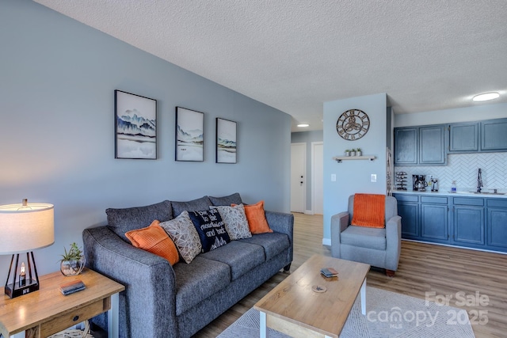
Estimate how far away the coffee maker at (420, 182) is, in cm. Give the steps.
Opposite edges: (419, 174), (419, 191)
True size ≈ 31.1 cm
Size in pixels = 191 − 174 = 17 px
Focal length ≈ 250 px
Depth = focal length × true size / size in pixels = 250 × 31.1 / 17 = 457.4 cm
